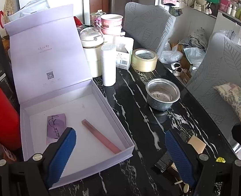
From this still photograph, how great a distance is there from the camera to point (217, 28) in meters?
1.180

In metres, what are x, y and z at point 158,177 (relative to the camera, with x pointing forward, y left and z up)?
(0.253, -0.083, -0.175)

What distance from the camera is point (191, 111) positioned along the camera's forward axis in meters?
0.382

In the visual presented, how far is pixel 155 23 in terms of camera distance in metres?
0.615

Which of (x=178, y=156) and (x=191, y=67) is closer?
(x=178, y=156)

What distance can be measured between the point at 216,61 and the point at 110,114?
19.58 inches

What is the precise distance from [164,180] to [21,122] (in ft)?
1.177

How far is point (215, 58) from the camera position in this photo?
465 millimetres

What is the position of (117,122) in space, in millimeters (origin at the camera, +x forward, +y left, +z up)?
(298, 7, -54)

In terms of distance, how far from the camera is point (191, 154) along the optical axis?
0.249 ft

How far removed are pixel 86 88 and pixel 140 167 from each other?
0.846 feet

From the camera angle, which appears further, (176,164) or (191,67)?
(191,67)

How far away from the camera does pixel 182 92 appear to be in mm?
440

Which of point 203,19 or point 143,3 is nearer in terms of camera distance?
point 203,19

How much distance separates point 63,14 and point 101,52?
185 mm

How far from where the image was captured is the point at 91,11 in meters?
3.167

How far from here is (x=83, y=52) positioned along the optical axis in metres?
0.368
